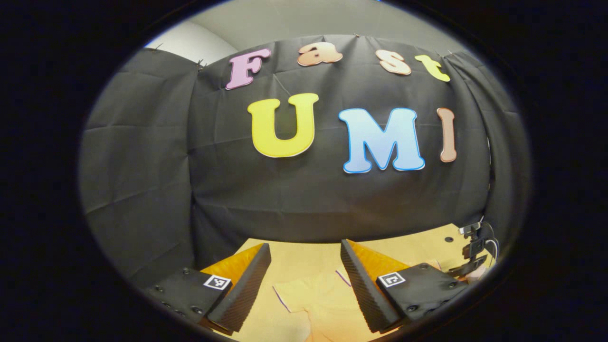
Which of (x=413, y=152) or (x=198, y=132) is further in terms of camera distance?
(x=198, y=132)

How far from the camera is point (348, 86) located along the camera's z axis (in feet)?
2.103

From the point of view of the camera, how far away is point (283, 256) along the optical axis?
1.903ft

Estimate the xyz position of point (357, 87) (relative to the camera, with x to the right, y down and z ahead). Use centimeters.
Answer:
(28.1, -50.9, 63.0)

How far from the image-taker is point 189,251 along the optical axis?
67.4 centimetres

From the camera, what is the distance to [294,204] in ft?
2.334

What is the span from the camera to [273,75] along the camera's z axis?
0.742 m

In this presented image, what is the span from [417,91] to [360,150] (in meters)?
0.542

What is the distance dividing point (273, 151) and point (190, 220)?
0.780 meters

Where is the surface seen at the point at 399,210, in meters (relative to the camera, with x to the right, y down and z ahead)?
(0.448, 0.192, 0.593)

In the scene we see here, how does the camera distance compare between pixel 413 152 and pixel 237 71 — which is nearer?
pixel 413 152

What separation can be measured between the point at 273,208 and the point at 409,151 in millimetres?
728

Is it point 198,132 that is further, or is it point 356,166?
point 198,132

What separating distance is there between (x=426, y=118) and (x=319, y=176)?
663mm

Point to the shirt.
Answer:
[318,304]

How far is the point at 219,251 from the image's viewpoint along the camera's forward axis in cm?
82.0

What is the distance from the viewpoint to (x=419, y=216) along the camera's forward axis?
0.566 meters

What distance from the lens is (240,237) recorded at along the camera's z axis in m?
0.775
